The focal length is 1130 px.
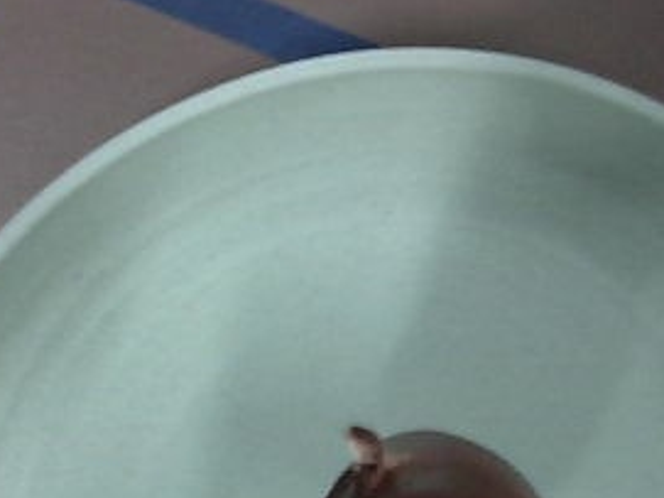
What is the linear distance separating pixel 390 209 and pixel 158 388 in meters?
0.056

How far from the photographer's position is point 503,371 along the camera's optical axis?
8.77 inches

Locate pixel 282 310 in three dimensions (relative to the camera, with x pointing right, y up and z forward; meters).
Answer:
(-0.009, -0.012, 0.217)

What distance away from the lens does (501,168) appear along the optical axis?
0.698 ft

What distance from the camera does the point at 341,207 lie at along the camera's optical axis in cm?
21.4

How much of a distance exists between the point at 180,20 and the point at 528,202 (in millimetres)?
74

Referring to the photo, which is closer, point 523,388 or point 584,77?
point 584,77

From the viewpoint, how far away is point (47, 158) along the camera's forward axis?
215 mm

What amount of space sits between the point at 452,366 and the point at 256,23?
76mm

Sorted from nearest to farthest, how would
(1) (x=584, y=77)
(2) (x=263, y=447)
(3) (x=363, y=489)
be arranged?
(3) (x=363, y=489) → (1) (x=584, y=77) → (2) (x=263, y=447)

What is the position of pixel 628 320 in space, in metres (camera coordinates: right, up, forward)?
(0.059, -0.014, 0.223)

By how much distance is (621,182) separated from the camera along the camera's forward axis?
212 mm

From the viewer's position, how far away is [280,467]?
8.65 inches

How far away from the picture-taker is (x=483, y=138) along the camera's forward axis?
0.209 m

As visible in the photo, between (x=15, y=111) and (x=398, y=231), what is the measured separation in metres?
0.075

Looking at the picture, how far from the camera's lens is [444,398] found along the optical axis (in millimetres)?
222

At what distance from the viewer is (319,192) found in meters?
0.213

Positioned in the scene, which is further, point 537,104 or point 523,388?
point 523,388

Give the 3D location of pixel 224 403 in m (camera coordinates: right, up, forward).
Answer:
(-0.021, -0.030, 0.217)

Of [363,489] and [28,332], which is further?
[28,332]

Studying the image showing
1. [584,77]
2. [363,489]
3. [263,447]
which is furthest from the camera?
[263,447]

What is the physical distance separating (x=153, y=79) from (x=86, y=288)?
4.1cm

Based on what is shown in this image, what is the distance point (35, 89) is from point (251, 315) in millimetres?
58
